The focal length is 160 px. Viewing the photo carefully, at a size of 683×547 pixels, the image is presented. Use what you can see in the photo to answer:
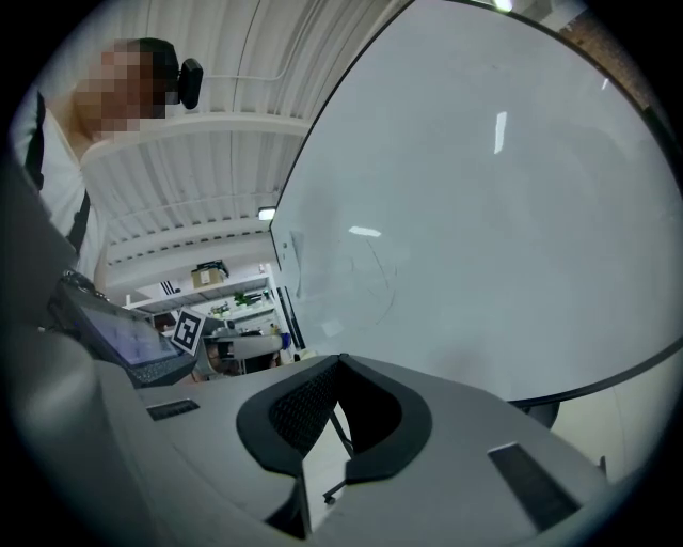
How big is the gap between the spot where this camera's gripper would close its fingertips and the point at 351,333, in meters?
0.41

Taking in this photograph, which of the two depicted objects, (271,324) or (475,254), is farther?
(271,324)

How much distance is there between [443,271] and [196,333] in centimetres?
42.1

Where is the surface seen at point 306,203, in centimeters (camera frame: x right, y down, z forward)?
(-13.1, -25.7, 58.3)

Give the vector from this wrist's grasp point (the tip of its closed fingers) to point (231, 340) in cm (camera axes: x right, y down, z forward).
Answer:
(-16.0, 5.3, 10.0)

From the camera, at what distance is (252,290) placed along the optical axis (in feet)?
8.21

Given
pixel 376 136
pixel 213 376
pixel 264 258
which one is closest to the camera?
pixel 213 376

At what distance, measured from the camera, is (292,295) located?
2.672 ft

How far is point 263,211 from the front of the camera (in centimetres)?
189.7

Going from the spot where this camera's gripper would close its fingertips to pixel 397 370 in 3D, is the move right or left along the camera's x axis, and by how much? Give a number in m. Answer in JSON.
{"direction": "right", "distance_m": 0.038}

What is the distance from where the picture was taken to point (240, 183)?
1.81 metres

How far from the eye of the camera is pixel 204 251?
2.42 meters

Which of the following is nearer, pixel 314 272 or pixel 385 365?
pixel 385 365

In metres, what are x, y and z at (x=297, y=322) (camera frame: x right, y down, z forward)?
(-0.237, 0.276, 0.831)

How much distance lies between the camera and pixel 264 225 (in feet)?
8.98

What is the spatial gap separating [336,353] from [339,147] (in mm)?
694

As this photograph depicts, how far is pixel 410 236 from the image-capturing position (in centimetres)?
30.7

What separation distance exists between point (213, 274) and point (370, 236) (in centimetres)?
235.5

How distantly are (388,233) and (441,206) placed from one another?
123 millimetres

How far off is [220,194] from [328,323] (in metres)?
2.40

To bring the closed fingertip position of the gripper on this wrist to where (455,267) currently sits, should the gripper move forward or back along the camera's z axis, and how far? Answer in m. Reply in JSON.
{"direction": "forward", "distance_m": 0.142}

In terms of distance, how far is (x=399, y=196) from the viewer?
308 millimetres

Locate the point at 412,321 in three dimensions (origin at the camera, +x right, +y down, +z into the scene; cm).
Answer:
(15.5, 10.9, 32.6)

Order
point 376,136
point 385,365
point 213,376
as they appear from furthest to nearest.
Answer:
1. point 376,136
2. point 213,376
3. point 385,365

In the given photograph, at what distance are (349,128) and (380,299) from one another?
47.7 cm

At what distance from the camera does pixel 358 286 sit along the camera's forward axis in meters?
0.44

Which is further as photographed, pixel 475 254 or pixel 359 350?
pixel 359 350
